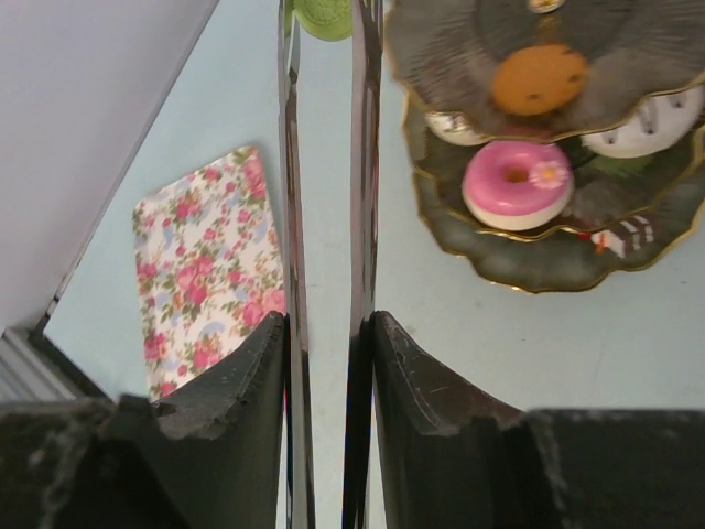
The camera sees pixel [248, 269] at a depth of 22.3 inches.
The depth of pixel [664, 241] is 15.0 inches.
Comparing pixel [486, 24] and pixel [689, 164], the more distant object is pixel [689, 164].
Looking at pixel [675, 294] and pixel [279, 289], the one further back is pixel [279, 289].
